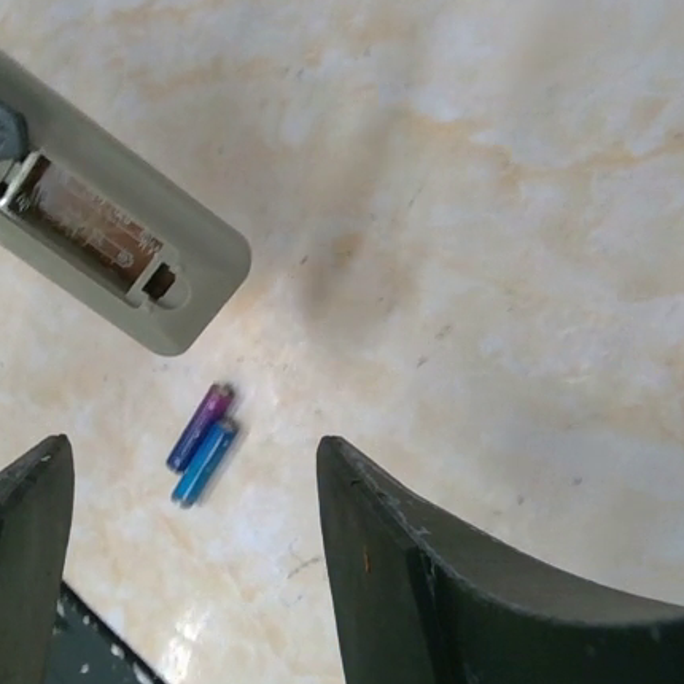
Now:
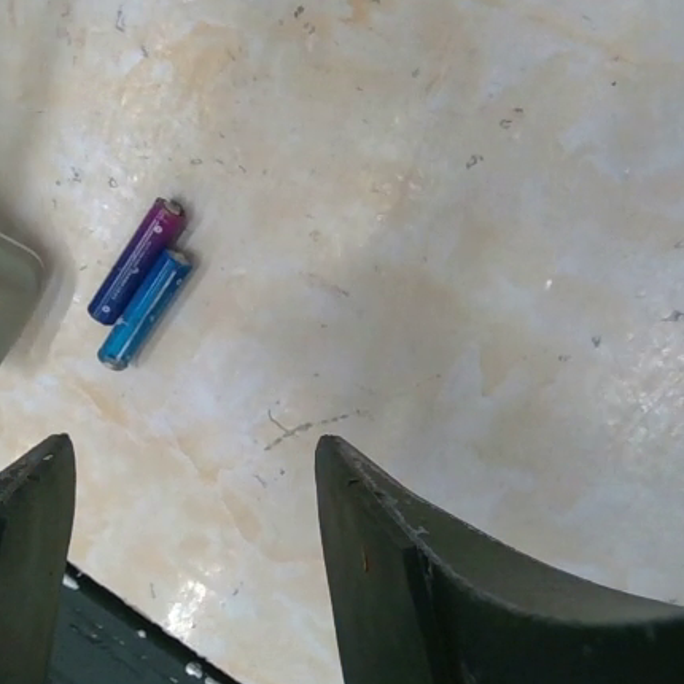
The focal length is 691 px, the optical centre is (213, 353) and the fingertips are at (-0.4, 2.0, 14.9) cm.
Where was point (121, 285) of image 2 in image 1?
[188, 444]
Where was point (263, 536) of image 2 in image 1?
[287, 651]
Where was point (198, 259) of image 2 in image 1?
[241, 427]
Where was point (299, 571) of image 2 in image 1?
out of view
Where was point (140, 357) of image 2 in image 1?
[202, 499]
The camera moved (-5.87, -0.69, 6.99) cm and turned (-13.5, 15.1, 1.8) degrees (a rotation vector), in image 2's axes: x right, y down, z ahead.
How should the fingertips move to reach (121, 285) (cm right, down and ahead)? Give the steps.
In image 1: (188, 444)
Lens distortion: small
Corrected for the turn = (188, 444) rotated by (13.5, -15.1, -1.8) degrees = (-1, 284)
Parallax in x = -1 - 121 = -122 px
Pixels from centre = -1 - 213 = -214 px
Depth = (focal length * move right - pixels from centre * move ahead) / parallax = (691 * (-5.87) - (-214) * 6.99) / (-122) = (-4056.17 - (-1495.86)) / (-122) = -2560.31 / (-122) = 21.0 cm
Right of the camera = (x - centre x) * depth / focal length = (121 - 213) * 21.0 / 691 = -2.8 cm
Down from the camera = (y - centre y) * depth / focal length = (285 - 353) * 21.0 / 691 = -2.1 cm
Offset = (right, down, depth) - fingertips = (-2.8, -2.1, 21.0) - (-0.4, 2.0, 14.9) = (-2.4, -4.1, 6.1) cm
Between the fingers? no
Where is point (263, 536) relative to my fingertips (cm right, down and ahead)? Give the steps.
In image 1: (287, 651)
Lens distortion: small
Corrected for the turn = (287, 651) rotated by (13.5, -15.1, -1.8) degrees = (110, 473)
Parallax in x = 110 - 263 = -153 px
Pixels from centre = 110 - 213 = -103 px
Depth = (focal length * move right - pixels from centre * move ahead) / parallax = (691 * (-5.87) - (-103) * 6.99) / (-153) = (-4056.17 - (-719.97)) / (-153) = -3336.2 / (-153) = 21.8 cm
Right of the camera = (x - centre x) * depth / focal length = (263 - 213) * 21.8 / 691 = 1.6 cm
Down from the camera = (y - centre y) * depth / focal length = (536 - 353) * 21.8 / 691 = 5.8 cm
Offset = (right, down, depth) - fingertips = (1.6, 5.8, 21.8) - (-0.4, 2.0, 14.9) = (2.0, 3.8, 6.9) cm
Between the fingers? no
